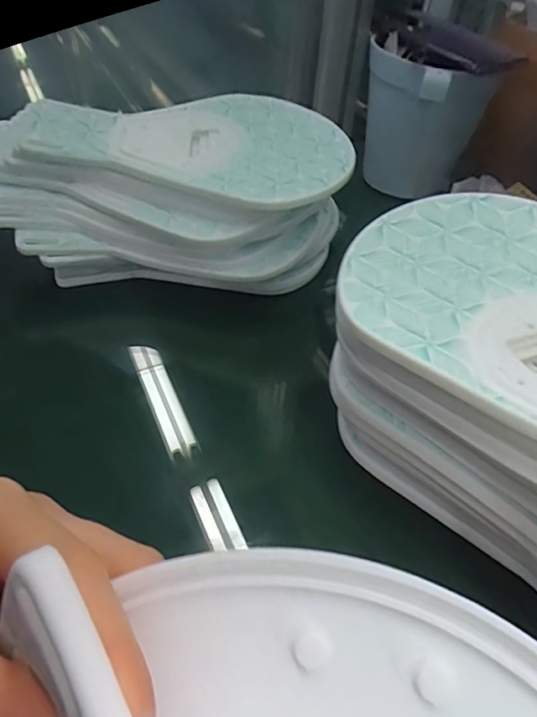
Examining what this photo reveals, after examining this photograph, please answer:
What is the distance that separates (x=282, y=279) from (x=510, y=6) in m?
0.382

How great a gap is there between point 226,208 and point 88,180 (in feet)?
0.396

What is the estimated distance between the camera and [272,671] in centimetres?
10.6

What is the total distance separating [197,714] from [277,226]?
34.3cm

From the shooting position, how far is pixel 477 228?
0.970ft

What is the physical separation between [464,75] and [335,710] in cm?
52.0

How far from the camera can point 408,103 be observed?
51.1 cm

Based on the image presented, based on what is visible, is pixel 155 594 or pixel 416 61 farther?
pixel 416 61

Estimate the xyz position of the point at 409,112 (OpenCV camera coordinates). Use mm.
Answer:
(150, -262, 516)

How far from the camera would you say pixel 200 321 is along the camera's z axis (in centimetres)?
46.8

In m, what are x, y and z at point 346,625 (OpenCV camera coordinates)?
(0.017, 0.058, 0.105)

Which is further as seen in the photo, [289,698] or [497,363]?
[497,363]

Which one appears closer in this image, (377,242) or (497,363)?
(497,363)

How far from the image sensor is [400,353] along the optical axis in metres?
0.230

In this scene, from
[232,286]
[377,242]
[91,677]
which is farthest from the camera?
[232,286]

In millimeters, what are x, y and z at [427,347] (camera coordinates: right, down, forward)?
(75, -5, 229)

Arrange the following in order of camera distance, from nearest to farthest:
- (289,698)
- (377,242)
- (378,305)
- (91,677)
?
(91,677) → (289,698) → (378,305) → (377,242)

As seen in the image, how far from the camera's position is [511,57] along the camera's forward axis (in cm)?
46.6

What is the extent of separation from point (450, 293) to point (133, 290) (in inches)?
11.94

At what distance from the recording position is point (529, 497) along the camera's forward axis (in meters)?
0.236

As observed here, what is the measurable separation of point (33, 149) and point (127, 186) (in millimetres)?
73

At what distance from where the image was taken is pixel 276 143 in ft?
1.344

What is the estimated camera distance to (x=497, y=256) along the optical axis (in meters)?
0.283
